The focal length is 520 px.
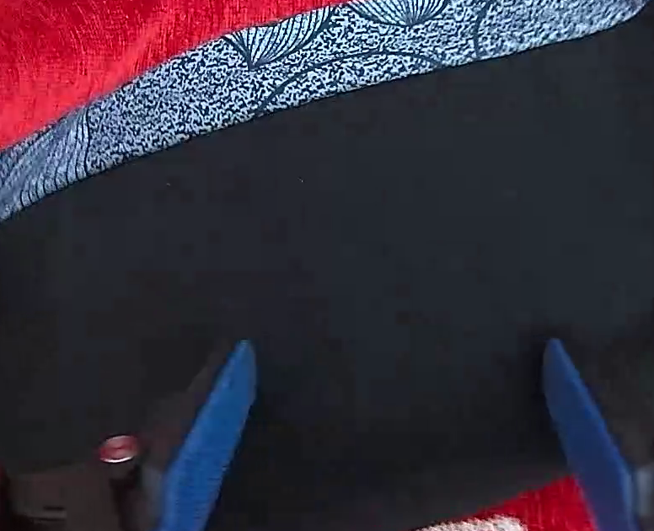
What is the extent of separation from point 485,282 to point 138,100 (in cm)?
14.9

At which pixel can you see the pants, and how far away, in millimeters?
(410, 244), 154 millimeters

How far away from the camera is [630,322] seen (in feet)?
0.426

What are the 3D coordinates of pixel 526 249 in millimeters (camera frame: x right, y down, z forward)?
(58, -4, 145)

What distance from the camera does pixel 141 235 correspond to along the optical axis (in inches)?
6.95

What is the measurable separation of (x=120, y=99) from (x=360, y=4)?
0.105 meters

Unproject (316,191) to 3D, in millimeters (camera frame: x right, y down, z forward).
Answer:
(-4, -24, 167)

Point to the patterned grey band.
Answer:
(377, 50)

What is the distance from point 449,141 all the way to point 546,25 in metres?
0.064

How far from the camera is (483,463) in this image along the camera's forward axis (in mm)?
128

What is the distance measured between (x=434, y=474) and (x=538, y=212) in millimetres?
83

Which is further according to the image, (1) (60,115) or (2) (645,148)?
(1) (60,115)

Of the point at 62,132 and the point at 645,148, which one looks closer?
the point at 645,148

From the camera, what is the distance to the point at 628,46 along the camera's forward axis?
15.7 cm

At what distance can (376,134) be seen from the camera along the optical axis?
169 millimetres

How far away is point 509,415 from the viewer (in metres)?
0.131

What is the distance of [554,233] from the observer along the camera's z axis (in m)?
0.144

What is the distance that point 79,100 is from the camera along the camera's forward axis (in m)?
0.203
